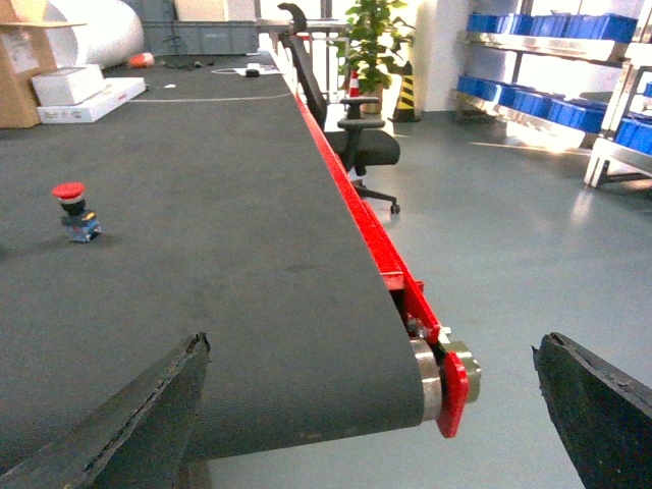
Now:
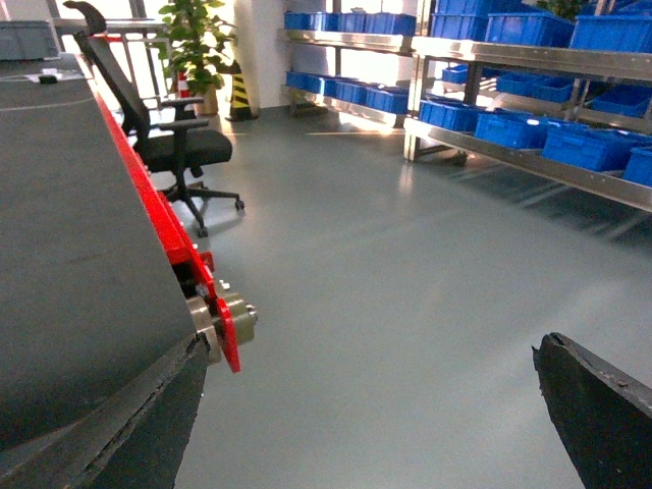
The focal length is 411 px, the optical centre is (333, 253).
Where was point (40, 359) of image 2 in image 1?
[271, 378]
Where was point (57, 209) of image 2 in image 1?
[270, 205]
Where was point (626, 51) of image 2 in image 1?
out of view
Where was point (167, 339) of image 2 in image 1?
[393, 386]
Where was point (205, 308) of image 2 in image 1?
[430, 354]
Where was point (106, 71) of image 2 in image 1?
[301, 68]
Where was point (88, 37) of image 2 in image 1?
[291, 35]
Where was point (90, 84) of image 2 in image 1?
[285, 79]
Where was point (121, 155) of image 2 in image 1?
[322, 154]
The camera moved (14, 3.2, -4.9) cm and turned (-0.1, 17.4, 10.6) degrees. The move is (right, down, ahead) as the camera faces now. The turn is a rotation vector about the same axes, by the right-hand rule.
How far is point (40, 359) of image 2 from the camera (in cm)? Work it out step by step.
In image 1: (271, 378)
Lens distortion: small
Corrected for the turn = (271, 378) rotated by (0.1, -17.4, -10.6) degrees = (161, 411)
Disparity in x = 161 − 40 = 121 px
Pixels from centre = 161 − 333 = -172 px
Depth = (focal length × move right − pixels from centre × move ahead) ÷ disparity = (411 × 14 − (-172) × (-4.9)) ÷ 121 = (5754 − 842.8) ÷ 121 = 4911.2 ÷ 121 = 40.6 cm
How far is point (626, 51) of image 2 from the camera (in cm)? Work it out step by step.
In image 1: out of view, so can't triangulate
Estimated depth ≈ 189.1 cm
